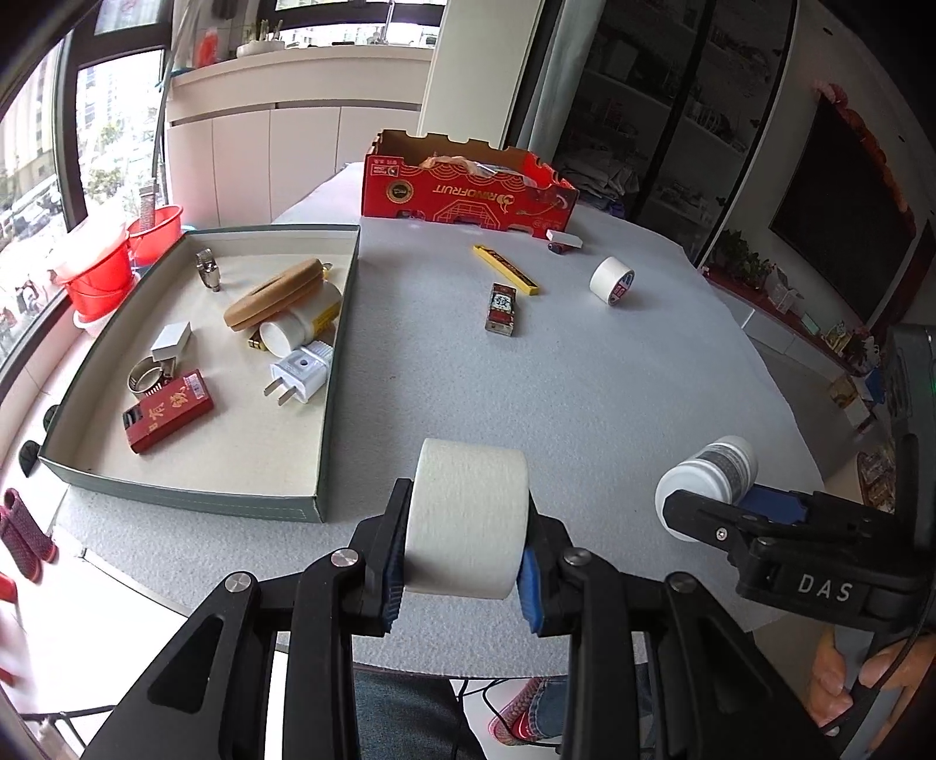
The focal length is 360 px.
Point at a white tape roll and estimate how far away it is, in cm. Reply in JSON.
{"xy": [469, 505], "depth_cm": 8.7}
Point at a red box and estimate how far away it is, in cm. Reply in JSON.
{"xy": [527, 199], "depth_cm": 42.9}
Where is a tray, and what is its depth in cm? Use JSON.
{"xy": [255, 458], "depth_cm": 18.7}
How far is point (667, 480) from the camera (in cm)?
15.2
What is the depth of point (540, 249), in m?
0.455
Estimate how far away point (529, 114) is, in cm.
80.3
